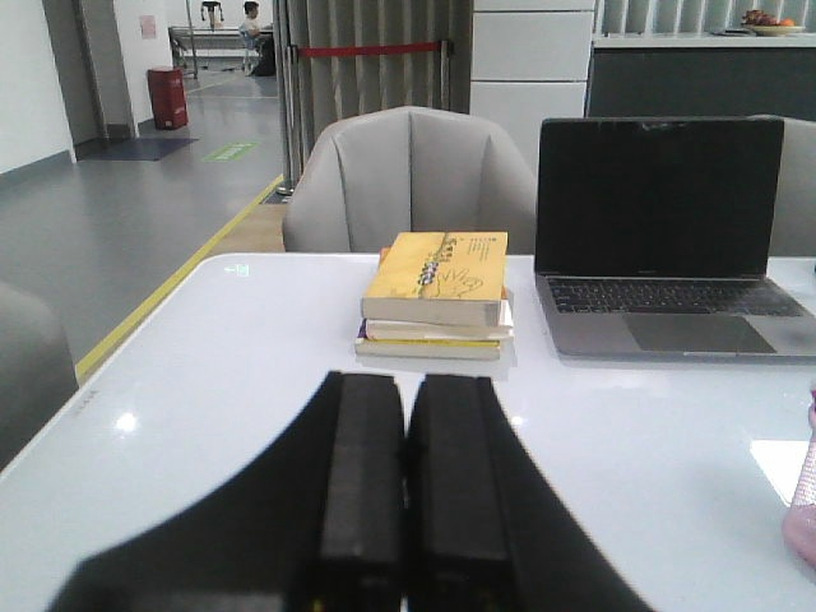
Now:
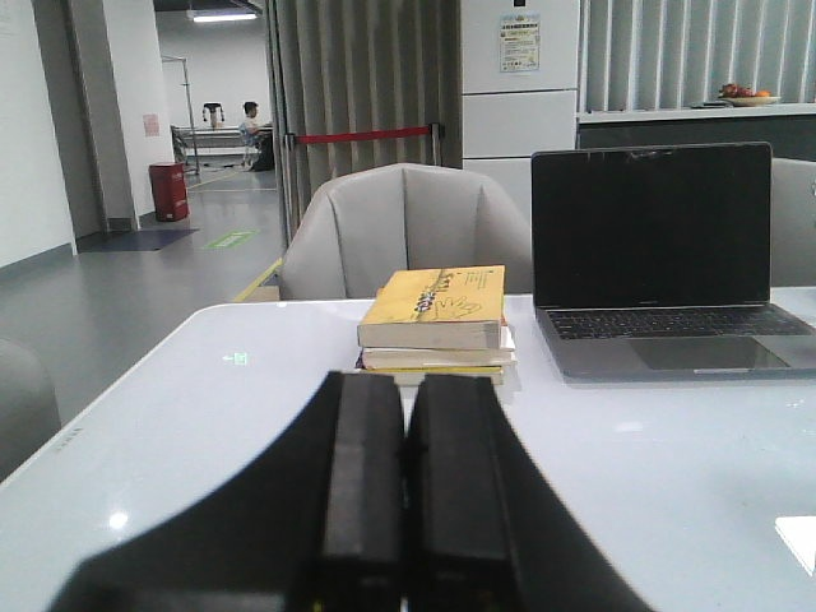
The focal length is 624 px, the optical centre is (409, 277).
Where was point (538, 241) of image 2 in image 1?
[542, 207]
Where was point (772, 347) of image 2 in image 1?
[761, 329]
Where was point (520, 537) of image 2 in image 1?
on the gripper
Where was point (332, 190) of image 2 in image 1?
[337, 134]
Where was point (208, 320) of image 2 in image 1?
[214, 271]
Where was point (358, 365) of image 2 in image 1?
[361, 333]
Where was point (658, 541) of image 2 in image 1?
[633, 535]
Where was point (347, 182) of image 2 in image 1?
[352, 126]
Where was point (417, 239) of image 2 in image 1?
[422, 189]
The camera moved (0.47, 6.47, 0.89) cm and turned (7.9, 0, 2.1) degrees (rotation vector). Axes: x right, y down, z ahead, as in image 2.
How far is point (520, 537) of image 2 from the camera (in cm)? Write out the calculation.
In image 1: it moves with the camera, so can't triangulate
Depth ≈ 7.4 cm
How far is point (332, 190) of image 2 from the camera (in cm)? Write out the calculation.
In image 1: (337, 134)
Lens distortion: small
With the camera's turn undone = (337, 134) rotated by (-7.9, 0, -2.1) degrees = (335, 225)
Disparity in y = 225 - 190 = 35 px
Pixels from centre = 225 - 277 = -52 px
Depth = (focal length * move down - pixels from centre * move ahead) / disparity = (624 * 6.47 - (-52) * 0.89) / 35 = (4037.28 - (-46.28)) / 35 = 4083.56 / 35 = 116.7 cm
